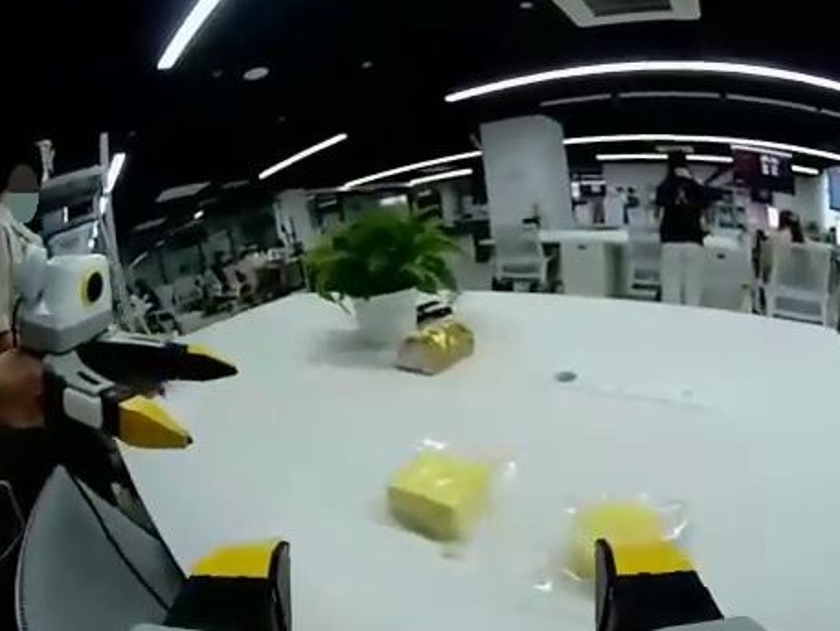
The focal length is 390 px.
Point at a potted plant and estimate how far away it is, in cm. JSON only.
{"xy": [388, 256], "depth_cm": 81.5}
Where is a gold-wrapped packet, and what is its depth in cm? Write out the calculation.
Position in the image: (432, 348)
Opposite edges: (398, 367), (470, 331)
Apparent size = sqrt((470 - 398)**2 + (367 - 331)**2) = 80 px
True size ~ 16.3 cm
Distance = focal length * true size / apparent size = 390 * 16.3 / 80 = 79.5 cm
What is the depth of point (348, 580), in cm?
31.5
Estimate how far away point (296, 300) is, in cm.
182.5
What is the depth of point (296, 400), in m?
0.706
